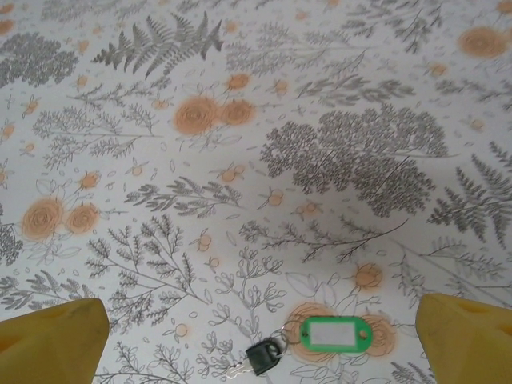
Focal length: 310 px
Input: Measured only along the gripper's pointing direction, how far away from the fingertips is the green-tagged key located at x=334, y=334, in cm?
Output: 8.4
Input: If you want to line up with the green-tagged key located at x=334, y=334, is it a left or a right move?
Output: right
